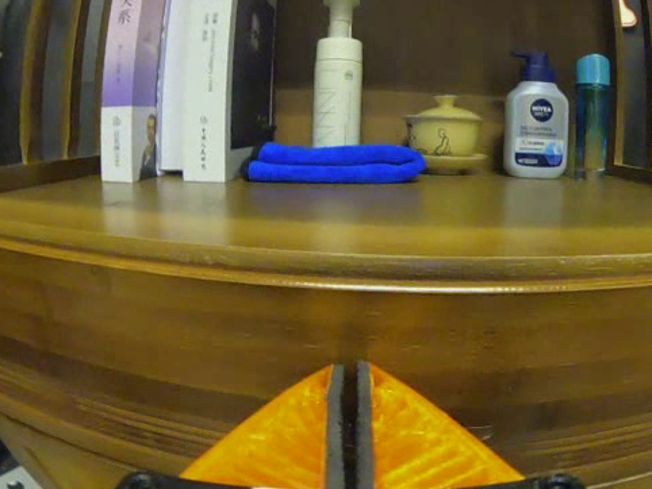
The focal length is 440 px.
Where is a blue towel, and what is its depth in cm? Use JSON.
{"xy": [277, 153], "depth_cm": 33.1}
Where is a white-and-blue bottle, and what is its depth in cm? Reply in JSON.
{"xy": [536, 106], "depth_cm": 38.5}
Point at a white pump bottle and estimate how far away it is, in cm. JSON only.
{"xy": [337, 47], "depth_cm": 37.3}
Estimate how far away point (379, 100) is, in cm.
48.0
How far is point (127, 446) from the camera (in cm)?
15.1
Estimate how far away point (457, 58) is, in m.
0.47
